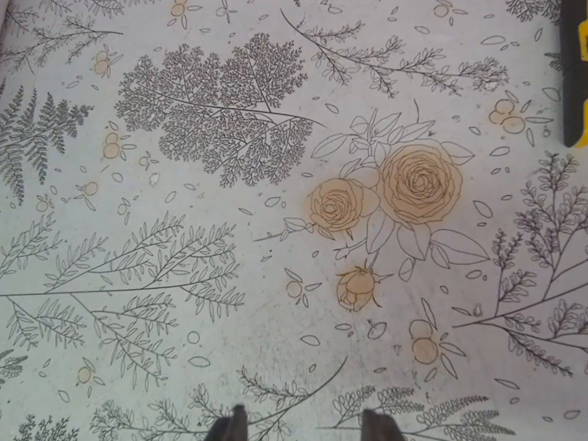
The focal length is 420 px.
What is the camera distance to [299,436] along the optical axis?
7.37 inches

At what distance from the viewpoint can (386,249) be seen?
0.198m

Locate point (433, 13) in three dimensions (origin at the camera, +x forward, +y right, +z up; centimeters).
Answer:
(22.3, 7.6, 10.5)

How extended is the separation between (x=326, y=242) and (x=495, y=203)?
80 mm

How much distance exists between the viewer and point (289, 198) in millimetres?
217

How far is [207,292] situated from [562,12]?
21.5 cm

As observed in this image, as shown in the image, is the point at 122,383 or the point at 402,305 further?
the point at 122,383

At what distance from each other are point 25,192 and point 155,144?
9.0 centimetres

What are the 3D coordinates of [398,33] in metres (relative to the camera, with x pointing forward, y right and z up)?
(0.225, 0.057, 0.096)

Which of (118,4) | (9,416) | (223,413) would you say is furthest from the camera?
(118,4)

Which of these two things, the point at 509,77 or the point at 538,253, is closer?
the point at 538,253

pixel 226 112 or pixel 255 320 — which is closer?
pixel 255 320

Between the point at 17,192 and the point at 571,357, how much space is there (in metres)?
0.307

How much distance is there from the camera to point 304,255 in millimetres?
207

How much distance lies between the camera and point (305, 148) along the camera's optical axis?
0.222 meters

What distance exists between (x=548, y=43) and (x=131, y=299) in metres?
0.246

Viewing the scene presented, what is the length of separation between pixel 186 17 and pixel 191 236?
136 millimetres

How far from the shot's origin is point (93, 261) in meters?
0.236

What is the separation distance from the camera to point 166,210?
9.15 inches

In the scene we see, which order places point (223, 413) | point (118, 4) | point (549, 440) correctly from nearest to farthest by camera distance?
1. point (549, 440)
2. point (223, 413)
3. point (118, 4)

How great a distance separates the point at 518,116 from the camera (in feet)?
0.652

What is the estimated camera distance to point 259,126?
232 mm

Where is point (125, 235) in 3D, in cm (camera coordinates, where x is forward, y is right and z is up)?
(23.5, -9.4, -0.7)
